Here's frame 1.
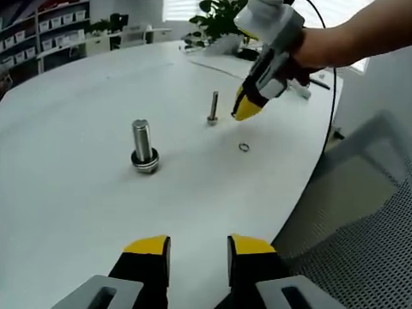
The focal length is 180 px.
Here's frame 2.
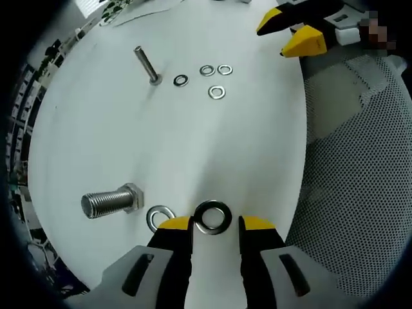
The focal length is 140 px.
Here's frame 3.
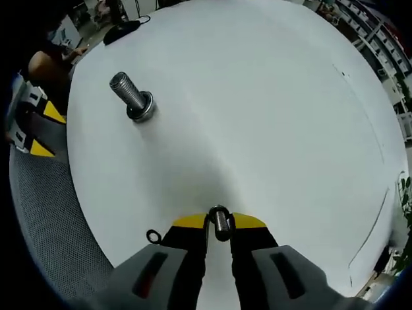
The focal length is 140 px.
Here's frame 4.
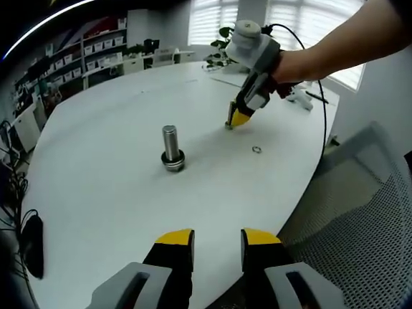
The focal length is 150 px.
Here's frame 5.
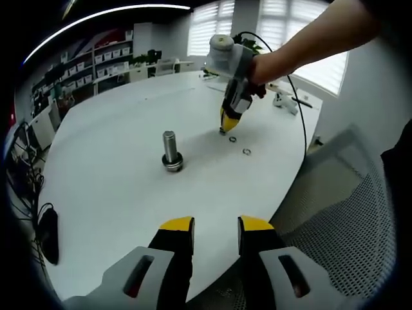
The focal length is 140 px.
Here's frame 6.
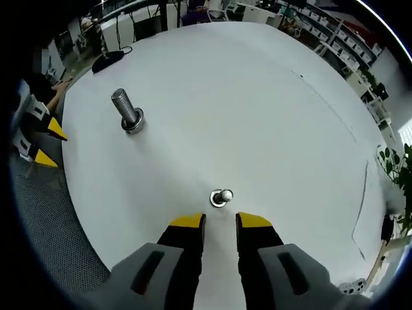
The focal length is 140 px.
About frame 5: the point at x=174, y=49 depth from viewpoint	3.591m
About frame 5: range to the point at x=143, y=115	0.379m
